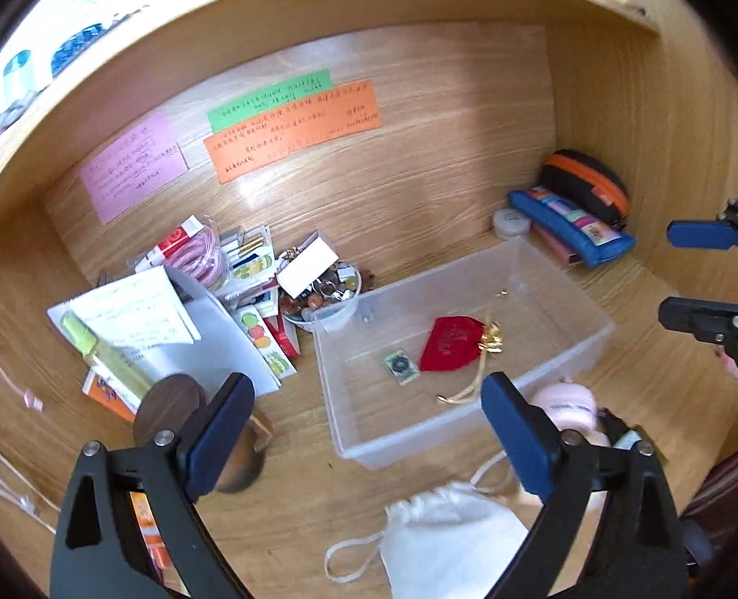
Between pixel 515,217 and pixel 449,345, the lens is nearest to pixel 449,345.
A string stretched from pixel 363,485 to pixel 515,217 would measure 43.1 cm.
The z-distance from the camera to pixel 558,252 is 37.4 cm.
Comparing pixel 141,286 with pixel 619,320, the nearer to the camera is pixel 141,286.
